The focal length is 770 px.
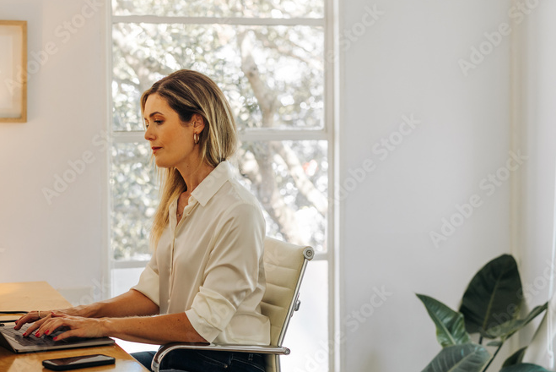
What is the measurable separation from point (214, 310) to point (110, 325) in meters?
0.25

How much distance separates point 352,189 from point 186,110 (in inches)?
61.7

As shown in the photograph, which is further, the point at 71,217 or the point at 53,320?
the point at 71,217

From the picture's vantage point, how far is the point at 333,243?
3.60 metres

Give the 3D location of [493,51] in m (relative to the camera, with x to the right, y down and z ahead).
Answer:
(1.03, -0.64, 3.69)

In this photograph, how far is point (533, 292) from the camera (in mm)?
3590

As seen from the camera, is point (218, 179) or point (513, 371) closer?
point (218, 179)

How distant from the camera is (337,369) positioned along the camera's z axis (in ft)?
11.7

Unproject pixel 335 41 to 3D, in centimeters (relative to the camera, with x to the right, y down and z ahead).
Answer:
(26, -66, 356)

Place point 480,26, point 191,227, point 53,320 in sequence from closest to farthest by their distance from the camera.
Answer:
point 53,320
point 191,227
point 480,26

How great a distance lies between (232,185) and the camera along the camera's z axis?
210cm

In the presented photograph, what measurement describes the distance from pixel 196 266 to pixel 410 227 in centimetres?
175

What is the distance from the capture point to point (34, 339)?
181 cm

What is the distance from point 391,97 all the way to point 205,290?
6.35 feet

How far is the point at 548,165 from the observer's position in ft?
11.5

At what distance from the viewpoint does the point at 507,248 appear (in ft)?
12.3

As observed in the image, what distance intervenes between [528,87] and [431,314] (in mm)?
1176

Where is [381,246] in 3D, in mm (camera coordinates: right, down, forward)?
(483, 281, 3606)

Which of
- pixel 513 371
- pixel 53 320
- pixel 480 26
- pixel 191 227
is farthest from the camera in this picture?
pixel 480 26

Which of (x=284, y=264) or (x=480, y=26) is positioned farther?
(x=480, y=26)

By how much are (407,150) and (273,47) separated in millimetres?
779

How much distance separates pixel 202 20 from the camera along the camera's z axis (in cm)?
344

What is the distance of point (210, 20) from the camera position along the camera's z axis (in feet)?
11.3
